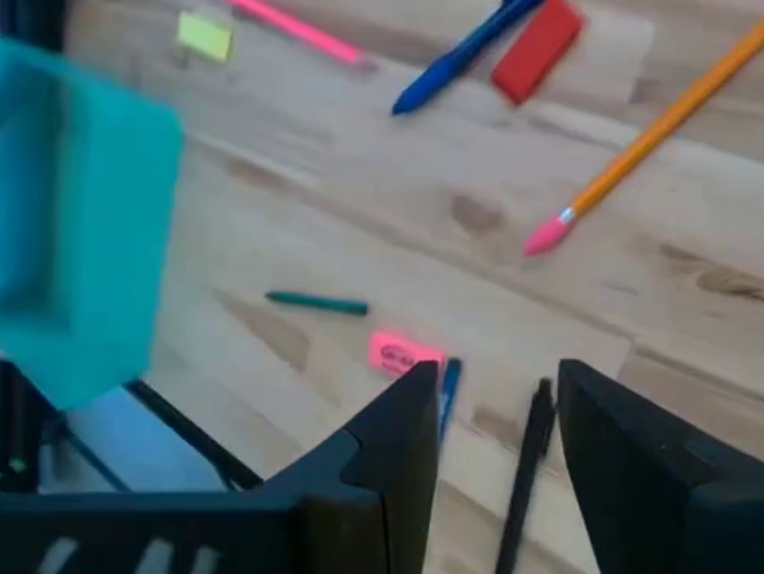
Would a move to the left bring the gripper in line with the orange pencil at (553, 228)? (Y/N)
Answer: N
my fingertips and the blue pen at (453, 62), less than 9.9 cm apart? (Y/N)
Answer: N
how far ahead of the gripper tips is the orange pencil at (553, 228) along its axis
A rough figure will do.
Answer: 16 cm
